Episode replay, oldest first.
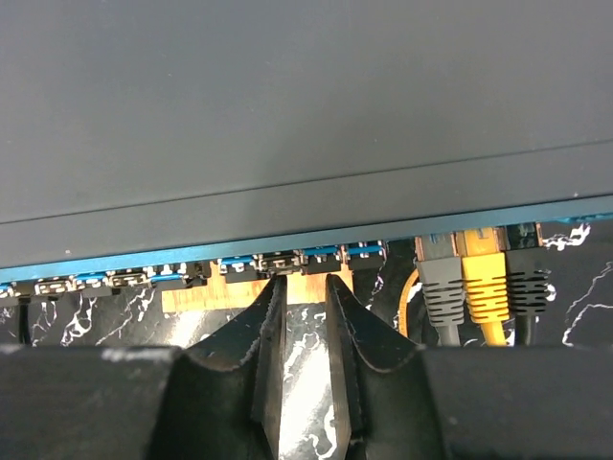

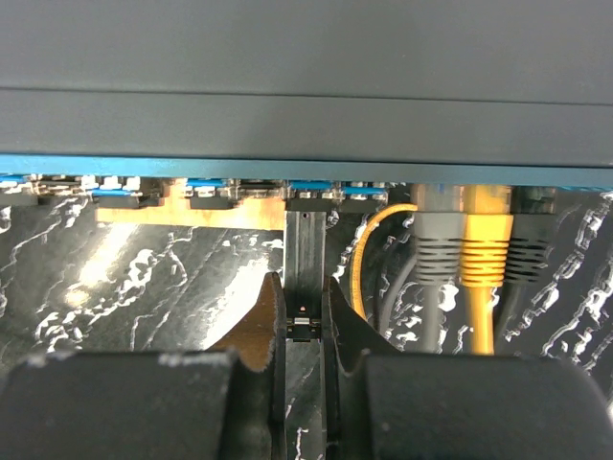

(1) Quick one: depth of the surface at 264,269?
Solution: 16.6 inches.
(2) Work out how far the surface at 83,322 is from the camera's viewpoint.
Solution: 16.4 inches.
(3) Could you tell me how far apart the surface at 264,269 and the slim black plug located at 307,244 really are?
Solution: 11.7 inches.
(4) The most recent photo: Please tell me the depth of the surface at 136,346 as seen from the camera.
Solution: 16.6 inches.
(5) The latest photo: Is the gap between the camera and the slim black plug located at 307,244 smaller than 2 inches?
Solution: No.
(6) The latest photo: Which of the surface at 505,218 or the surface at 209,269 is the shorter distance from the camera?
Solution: The surface at 505,218.
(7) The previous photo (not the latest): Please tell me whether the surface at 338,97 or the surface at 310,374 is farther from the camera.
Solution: The surface at 310,374.
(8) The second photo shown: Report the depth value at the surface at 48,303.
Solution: 16.2 inches.
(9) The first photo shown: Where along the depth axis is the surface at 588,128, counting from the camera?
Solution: 4.3 inches.
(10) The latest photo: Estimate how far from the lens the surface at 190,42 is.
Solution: 3.6 inches.
